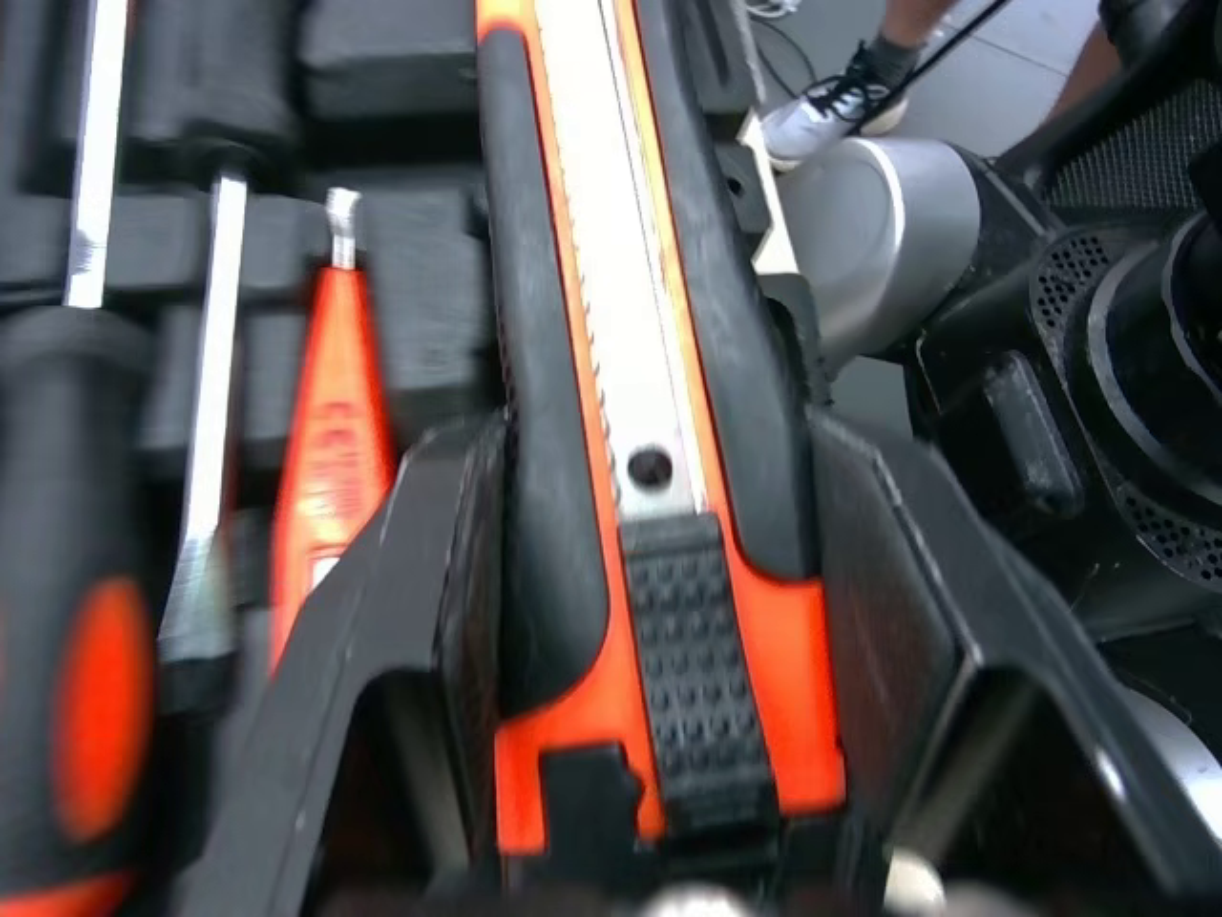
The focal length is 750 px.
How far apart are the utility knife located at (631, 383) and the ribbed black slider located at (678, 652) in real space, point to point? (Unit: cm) 3.5cm.
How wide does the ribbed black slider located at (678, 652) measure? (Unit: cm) 1.1cm.
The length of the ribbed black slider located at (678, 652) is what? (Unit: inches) 1.3in.
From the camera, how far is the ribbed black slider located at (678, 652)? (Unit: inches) 3.2in.
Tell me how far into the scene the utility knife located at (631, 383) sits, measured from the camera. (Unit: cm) 9.8cm.
